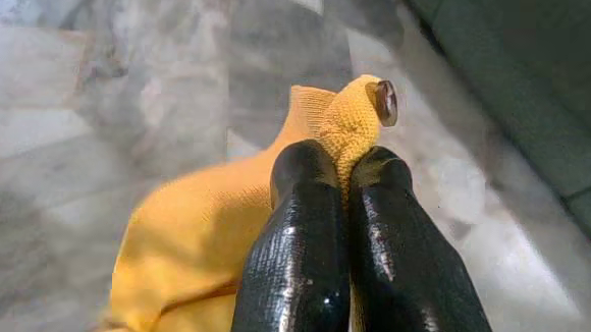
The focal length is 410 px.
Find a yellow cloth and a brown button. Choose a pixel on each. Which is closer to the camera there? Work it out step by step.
Yellow cloth: pixel (222, 196), depth ≈ 12.1 cm
Brown button: pixel (385, 94), depth ≈ 9.2 cm
Compare the depths: 9.2 < 12.1
Answer: brown button
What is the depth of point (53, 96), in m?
0.83
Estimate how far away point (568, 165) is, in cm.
84.7
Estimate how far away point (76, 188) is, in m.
0.77
